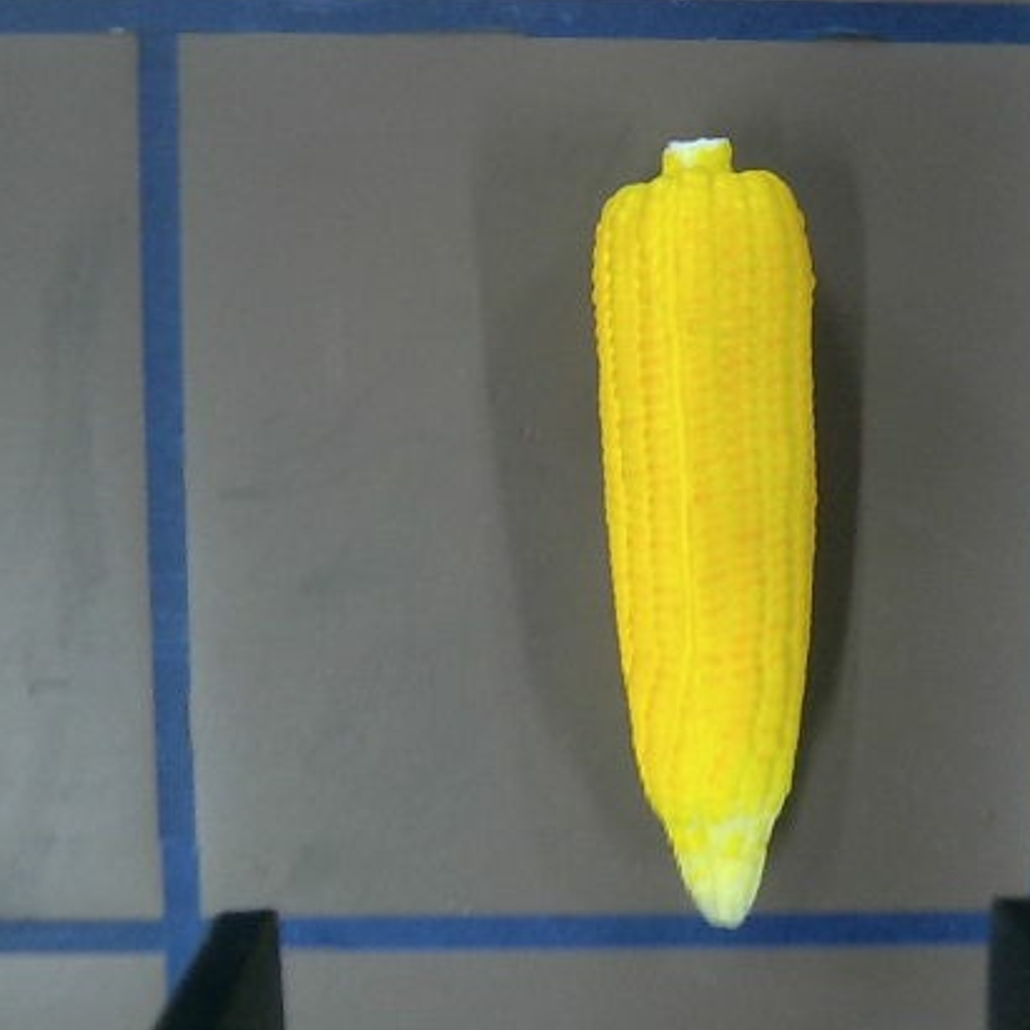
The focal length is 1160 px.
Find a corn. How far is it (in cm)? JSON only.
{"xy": [700, 259], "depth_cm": 25.0}
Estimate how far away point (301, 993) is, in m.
0.32
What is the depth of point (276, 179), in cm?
28.8
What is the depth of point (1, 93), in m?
0.28
